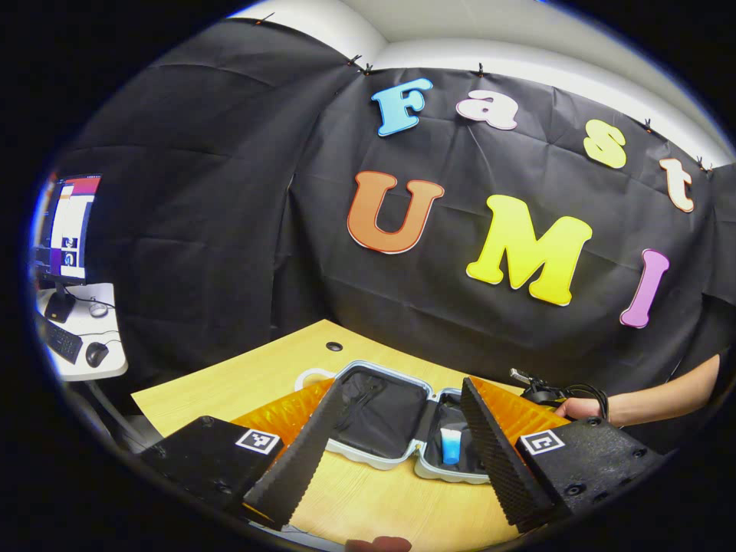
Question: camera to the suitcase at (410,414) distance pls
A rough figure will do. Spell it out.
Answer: Forty-three centimetres.

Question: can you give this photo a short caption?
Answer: gripper over an open case, colourful letters behind

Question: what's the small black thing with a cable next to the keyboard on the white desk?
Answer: a computer mouse

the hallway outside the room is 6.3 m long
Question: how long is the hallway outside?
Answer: 6.3 m

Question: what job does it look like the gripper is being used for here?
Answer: probably packing or unpacking a small case

